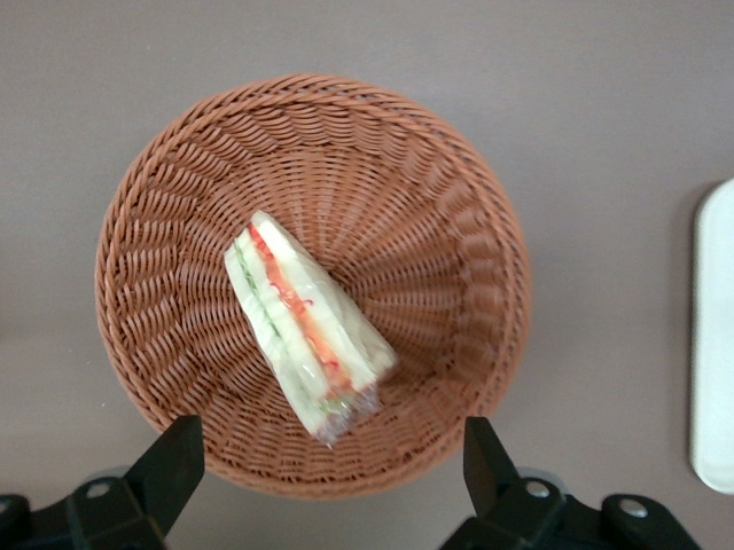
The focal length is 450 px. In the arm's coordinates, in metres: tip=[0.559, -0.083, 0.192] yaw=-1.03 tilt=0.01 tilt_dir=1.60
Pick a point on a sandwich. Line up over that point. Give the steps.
Sandwich: at (305, 327)
Going straight down, the gripper lands at: (347, 355)
Offset right in the picture ≈ -0.025 m
Offset up in the picture ≈ 0.011 m
Picture right, in the arm's axes = (cos(yaw), sin(yaw)) = (cos(-1.03), sin(-1.03)) = (0.515, -0.857)
Picture up, in the arm's axes = (-sin(yaw), cos(yaw)) = (0.857, 0.515)
Move = offset right × picture right + offset up × picture up = -0.025 × (0.515, -0.857) + 0.011 × (0.857, 0.515) = (-0.003, 0.027) m
Goal = tip + move = (0.559, -0.083) + (-0.003, 0.027) = (0.556, -0.056) m
Length of the move = √((-0.003)² + 0.027²) = 0.027 m
Lined up already (within 0.02 m)? 0.027 ≥ 0.02, so no
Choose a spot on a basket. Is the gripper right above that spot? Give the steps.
Basket: at (172, 219)
Going straight down, the gripper lands at: (347, 355)
Offset right in the picture ≈ -0.131 m
Offset up in the picture ≈ 0.072 m
Picture right, in the arm's axes = (cos(yaw), sin(yaw)) = (cos(-1.03), sin(-1.03)) = (0.515, -0.857)
Picture up, in the arm's axes = (-sin(yaw), cos(yaw)) = (0.857, 0.515)
Move = offset right × picture right + offset up × picture up = -0.131 × (0.515, -0.857) + 0.072 × (0.857, 0.515) = (-0.006, 0.149) m
Goal = tip + move = (0.559, -0.083) + (-0.006, 0.149) = (0.553, 0.066) m
Length of the move = √((-0.006)² + 0.149²) = 0.149 m
Lined up (within 0.02 m)? 0.149 ≥ 0.02, so no
